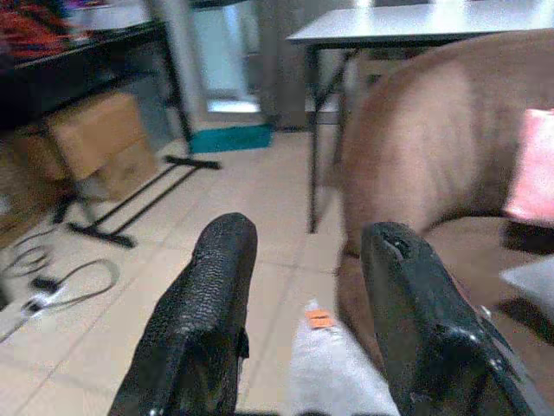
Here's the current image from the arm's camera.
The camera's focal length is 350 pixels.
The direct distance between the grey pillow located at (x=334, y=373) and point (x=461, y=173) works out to 47.8 centimeters.
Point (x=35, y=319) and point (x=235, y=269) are 134.2 centimeters apart.
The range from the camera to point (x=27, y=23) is 105.6 centimeters.
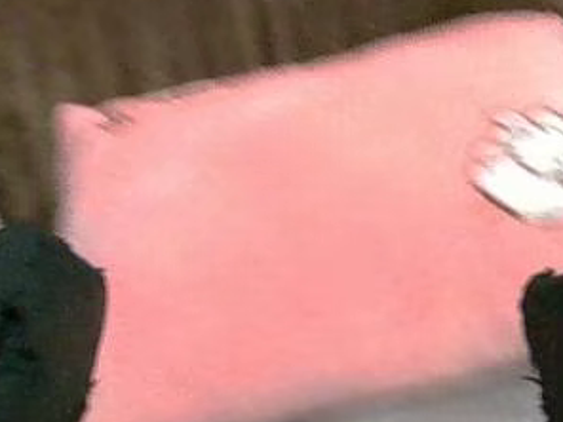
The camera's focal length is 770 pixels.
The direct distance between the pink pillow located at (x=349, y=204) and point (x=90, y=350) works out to 34.0 centimeters.
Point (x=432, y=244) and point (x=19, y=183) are 30.5 centimeters apart.
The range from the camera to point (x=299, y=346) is 42.2 centimeters.
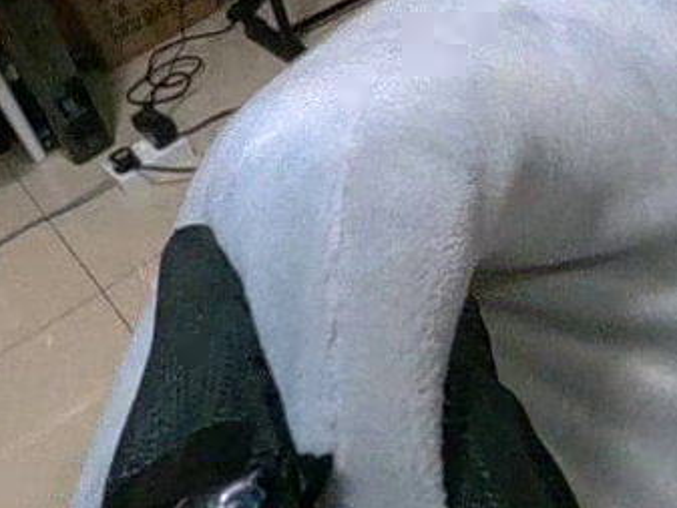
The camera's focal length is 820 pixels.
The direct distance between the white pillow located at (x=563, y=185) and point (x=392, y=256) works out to 3.3 centimeters.
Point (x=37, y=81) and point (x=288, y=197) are 131.8 centimeters apart.
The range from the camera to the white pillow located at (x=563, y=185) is 8.9 centimeters.
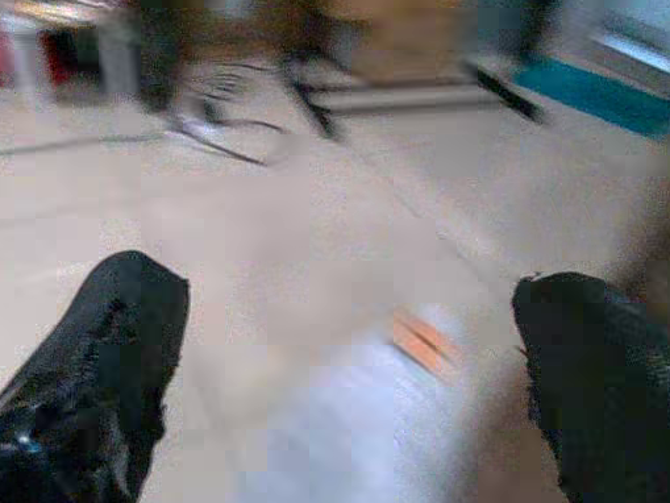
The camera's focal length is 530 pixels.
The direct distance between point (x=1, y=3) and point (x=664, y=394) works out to 140.8 centimeters.
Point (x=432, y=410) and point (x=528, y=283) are 29.0 centimeters apart.
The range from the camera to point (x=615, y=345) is 7.6 centimeters.
